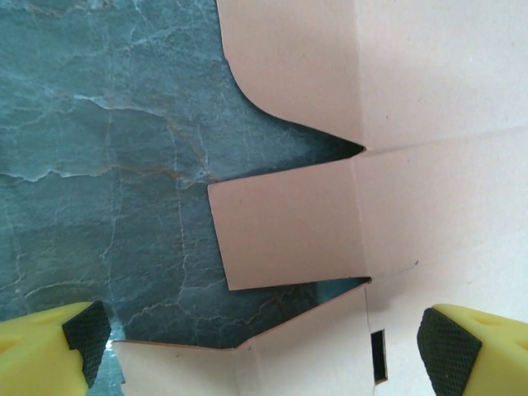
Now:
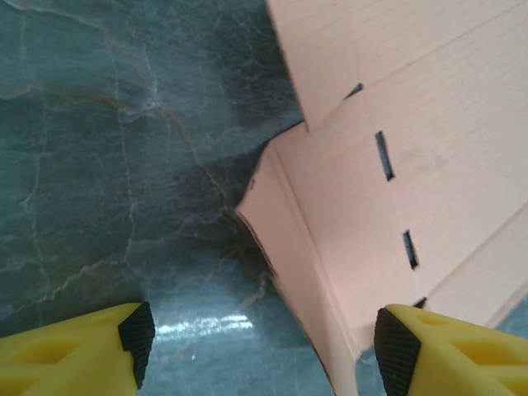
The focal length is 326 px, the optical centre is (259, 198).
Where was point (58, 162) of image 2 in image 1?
[128, 222]
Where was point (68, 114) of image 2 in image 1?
[138, 184]
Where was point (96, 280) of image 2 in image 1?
[154, 318]
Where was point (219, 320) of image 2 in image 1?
hidden
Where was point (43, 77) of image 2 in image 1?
[121, 157]
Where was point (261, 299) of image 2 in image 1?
hidden
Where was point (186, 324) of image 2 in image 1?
hidden
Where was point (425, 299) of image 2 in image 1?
hidden
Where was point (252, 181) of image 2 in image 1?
moved
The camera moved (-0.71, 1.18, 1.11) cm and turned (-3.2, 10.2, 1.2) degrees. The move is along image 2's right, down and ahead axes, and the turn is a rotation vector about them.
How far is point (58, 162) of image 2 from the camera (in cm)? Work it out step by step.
Match in image 1: (128, 222)
Lens distortion: small
Corrected for the turn = (128, 222) rotated by (3.2, -10.2, -1.2) degrees = (55, 209)
Shift in y = 209 − 162 = 47 px
Pixels from centre = 209 − 198 = 11 px
Depth = (focal length × move down − pixels from centre × move ahead) / shift = (326 × 1.18 − 11 × 1.11) / 47 = (384.68 − 12.21) / 47 = 372.47 / 47 = 7.9 cm
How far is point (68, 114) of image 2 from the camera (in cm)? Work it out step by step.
Match in image 1: (138, 184)
Lens distortion: small
Corrected for the turn = (138, 184) rotated by (3.2, -10.2, -1.2) degrees = (65, 167)
Shift in y = 167 − 114 = 53 px
Pixels from centre = 167 − 198 = -31 px
Depth = (focal length × move down − pixels from centre × move ahead) / shift = (326 × 1.18 − (-31) × 1.11) / 53 = (384.68 − (-34.41)) / 53 = 419.09 / 53 = 7.9 cm
